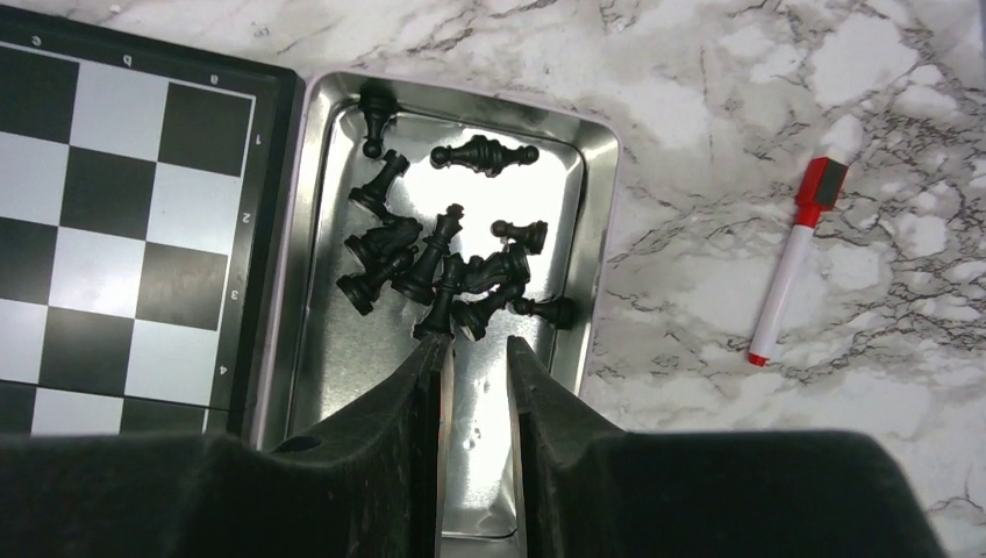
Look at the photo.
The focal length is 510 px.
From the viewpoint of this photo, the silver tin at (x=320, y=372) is 0.224 meters away.
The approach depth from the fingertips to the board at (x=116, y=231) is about 0.060 meters.
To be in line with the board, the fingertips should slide 0.144 meters left.
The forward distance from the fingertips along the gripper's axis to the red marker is 0.082 meters.
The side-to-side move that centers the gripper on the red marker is 0.151 meters right.
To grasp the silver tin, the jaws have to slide left.
